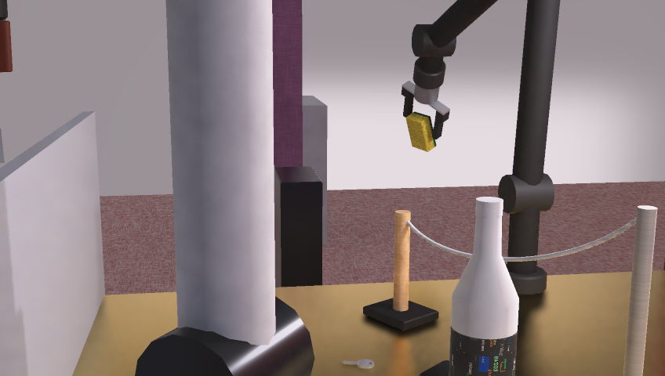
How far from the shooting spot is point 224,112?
604 mm

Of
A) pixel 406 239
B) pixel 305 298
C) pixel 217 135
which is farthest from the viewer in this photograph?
pixel 305 298

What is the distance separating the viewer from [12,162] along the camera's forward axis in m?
0.89

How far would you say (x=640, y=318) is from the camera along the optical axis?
1.01m

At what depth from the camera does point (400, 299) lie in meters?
1.34

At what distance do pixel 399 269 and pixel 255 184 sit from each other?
0.74m

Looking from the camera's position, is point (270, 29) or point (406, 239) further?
point (406, 239)

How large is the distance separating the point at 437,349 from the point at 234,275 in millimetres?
667

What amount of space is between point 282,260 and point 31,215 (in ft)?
5.47

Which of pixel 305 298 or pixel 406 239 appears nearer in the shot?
pixel 406 239

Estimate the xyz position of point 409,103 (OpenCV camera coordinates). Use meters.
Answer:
(0.190, -0.208, 1.955)

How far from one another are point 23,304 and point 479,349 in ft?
1.65

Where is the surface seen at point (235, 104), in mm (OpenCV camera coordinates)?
(-74, -64, 606)

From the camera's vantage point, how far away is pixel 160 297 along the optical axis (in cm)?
145.8

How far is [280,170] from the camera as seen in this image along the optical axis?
2.71 m

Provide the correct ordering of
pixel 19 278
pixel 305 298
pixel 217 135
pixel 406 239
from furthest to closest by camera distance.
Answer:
pixel 305 298, pixel 406 239, pixel 19 278, pixel 217 135

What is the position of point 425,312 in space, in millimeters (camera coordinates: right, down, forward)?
(158, 211, 1345)

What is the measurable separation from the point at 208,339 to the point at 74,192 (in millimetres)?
637

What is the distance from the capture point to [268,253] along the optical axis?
2.139ft

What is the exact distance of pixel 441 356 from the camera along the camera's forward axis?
120.1cm

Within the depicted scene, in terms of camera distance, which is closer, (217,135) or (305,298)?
(217,135)

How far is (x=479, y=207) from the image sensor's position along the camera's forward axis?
0.88 metres

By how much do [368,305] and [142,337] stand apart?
1.258 feet
